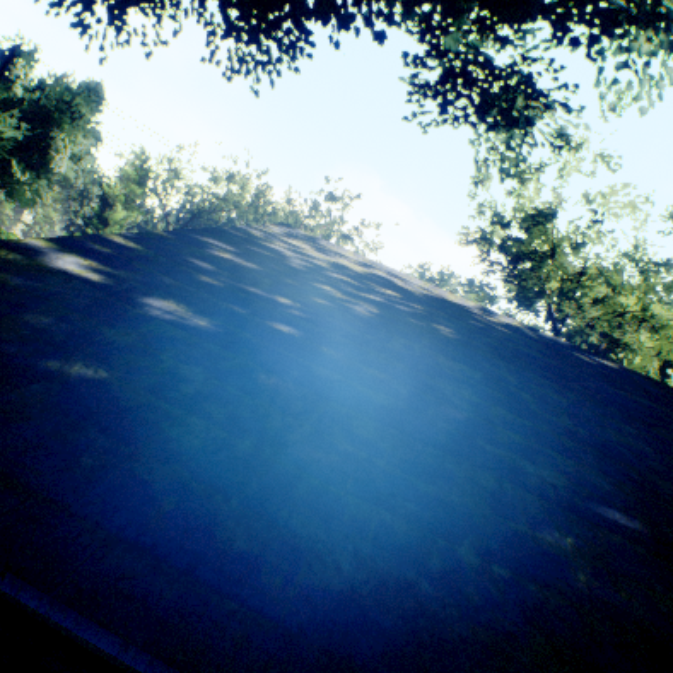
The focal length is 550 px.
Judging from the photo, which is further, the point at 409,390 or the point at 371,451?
the point at 409,390

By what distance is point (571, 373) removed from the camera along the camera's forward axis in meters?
5.71

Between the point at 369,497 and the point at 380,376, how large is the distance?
4.44 ft

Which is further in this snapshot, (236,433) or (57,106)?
(57,106)

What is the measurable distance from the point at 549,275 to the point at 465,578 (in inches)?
1123

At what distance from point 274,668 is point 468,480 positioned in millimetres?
1460

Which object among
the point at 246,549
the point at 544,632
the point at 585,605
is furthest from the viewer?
the point at 585,605

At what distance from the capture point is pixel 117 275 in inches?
129

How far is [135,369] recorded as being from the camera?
230 centimetres

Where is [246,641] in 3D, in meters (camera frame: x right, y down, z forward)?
(-0.21, 0.71, 1.32)

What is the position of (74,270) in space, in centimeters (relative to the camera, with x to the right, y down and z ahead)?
(-150, -38, 308)

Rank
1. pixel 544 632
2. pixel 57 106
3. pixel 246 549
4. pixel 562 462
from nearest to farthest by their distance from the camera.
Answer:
1. pixel 246 549
2. pixel 544 632
3. pixel 562 462
4. pixel 57 106

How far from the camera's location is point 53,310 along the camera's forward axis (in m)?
2.52

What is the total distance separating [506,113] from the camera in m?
23.1

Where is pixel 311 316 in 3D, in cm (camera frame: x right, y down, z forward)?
(-18, -15, 403)

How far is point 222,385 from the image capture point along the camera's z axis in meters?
2.48

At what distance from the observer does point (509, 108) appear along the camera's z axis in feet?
75.2

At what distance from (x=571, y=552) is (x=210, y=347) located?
1.87 metres

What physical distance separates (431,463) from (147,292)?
188cm

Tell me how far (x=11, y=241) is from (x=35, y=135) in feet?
238

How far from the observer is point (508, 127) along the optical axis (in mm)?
24227

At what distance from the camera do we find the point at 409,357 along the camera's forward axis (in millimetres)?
4001

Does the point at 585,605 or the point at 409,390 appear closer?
the point at 585,605
